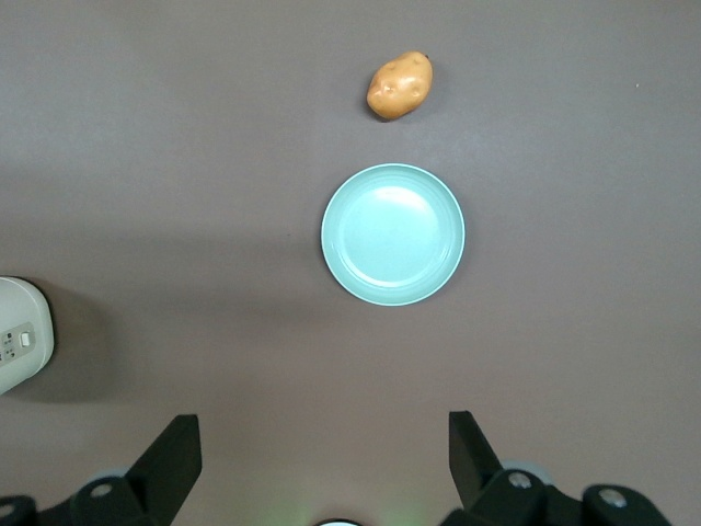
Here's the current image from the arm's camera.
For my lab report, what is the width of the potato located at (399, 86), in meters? 0.064 m.
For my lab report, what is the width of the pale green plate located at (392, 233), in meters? 0.199 m.
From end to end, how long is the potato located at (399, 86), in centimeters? 9.0 cm.
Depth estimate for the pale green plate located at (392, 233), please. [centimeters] 59.4 cm.
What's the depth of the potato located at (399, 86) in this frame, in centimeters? 51.8 cm.
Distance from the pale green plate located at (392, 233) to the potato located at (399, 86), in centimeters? 19.3 cm.
